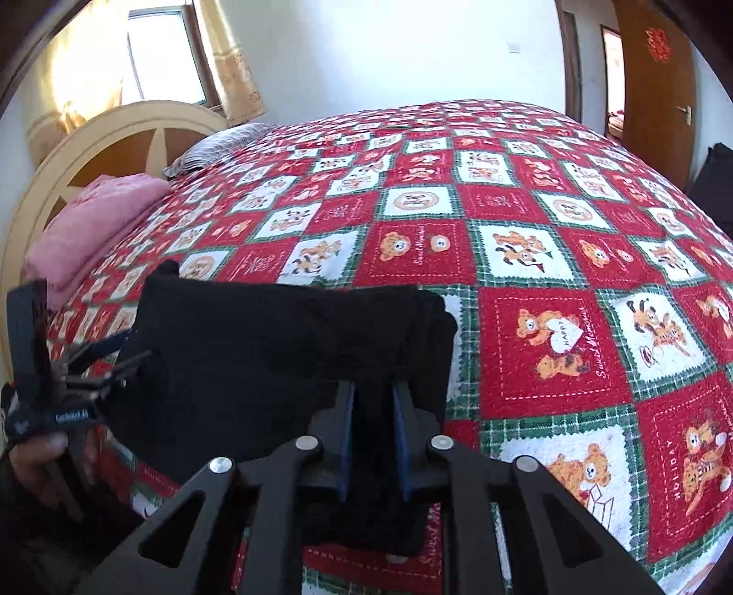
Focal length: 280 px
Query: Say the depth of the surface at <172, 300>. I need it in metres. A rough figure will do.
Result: around 0.18 m
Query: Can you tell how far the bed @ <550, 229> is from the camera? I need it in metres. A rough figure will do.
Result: around 0.23 m
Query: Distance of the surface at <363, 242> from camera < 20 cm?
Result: nope
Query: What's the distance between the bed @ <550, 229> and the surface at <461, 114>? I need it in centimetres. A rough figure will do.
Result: around 76 cm
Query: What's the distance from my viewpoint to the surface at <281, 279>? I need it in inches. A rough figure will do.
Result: around 10 in
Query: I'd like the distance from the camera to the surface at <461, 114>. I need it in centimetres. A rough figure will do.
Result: around 71 cm
